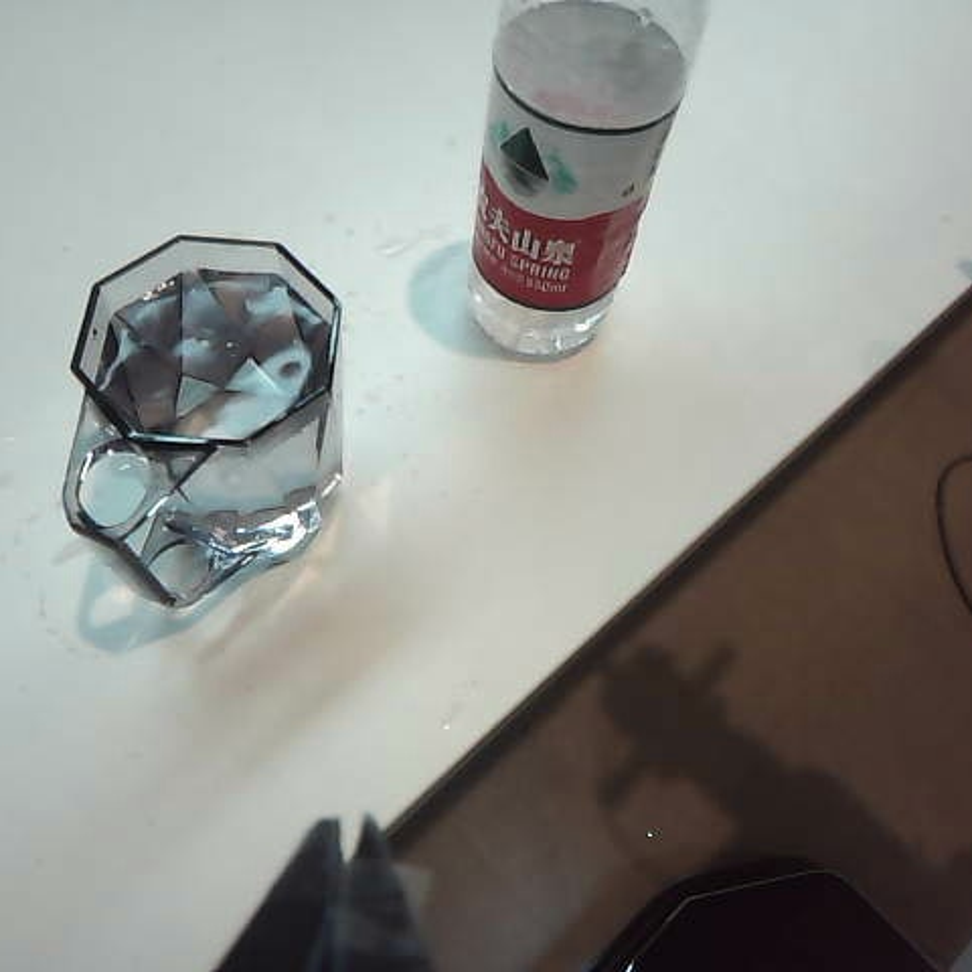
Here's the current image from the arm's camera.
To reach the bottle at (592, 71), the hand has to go right.
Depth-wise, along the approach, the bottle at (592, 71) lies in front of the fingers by 10.0 in.
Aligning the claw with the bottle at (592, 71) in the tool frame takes 2.2 in right and 2.1 in up.
